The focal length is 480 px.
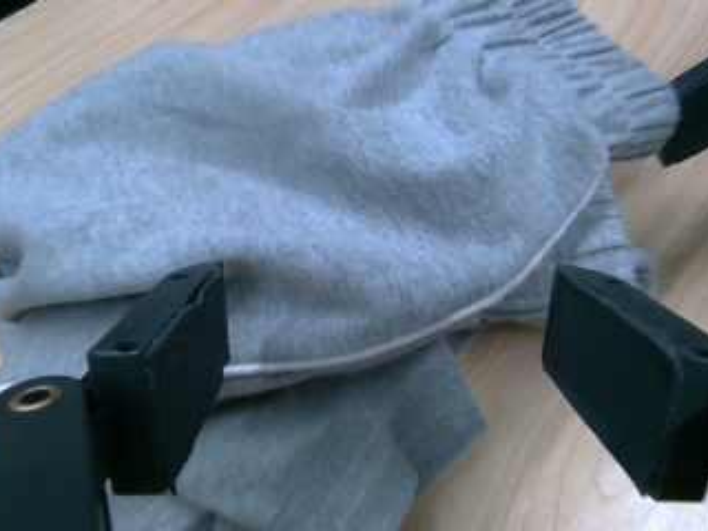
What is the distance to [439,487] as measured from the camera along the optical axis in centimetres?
14.6

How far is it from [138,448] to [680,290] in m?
0.180

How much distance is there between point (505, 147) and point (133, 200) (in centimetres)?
10.1

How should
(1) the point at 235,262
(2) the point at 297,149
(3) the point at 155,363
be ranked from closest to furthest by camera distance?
(3) the point at 155,363, (1) the point at 235,262, (2) the point at 297,149

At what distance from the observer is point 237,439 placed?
114mm

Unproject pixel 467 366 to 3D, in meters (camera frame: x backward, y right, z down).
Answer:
(-0.166, 0.039, 0.034)

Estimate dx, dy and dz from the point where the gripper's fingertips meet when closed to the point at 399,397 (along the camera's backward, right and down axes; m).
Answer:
(-0.024, 0.007, 0.030)

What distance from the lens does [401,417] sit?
0.137 meters

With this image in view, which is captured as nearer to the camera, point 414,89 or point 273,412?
point 273,412

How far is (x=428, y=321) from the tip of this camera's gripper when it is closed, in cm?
1.4

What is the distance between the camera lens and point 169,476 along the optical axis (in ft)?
0.231

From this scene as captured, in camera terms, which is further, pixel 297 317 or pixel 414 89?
pixel 414 89

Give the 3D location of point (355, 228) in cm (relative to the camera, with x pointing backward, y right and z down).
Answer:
(-13.6, 0.0, -1.0)

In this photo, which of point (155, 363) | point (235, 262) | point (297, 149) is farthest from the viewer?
point (297, 149)

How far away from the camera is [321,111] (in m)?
0.141

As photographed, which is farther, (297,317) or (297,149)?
(297,149)

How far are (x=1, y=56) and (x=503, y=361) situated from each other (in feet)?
1.218

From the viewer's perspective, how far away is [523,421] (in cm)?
15.4

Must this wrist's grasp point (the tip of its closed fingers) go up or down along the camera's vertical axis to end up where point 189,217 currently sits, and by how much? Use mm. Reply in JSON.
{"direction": "up", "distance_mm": 20}

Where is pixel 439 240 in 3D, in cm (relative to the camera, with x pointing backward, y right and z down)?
(-13.3, 2.3, -0.7)

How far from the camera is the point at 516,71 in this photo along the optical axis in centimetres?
15.0

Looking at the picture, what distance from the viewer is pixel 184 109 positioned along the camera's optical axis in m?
0.144

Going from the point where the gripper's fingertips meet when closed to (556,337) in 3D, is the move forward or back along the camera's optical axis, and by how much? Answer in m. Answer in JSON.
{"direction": "back", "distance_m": 0.019}

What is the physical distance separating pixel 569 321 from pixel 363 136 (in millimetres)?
78

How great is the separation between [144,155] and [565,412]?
0.152 metres

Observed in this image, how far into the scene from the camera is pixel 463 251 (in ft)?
0.408

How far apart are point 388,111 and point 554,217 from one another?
0.059 meters
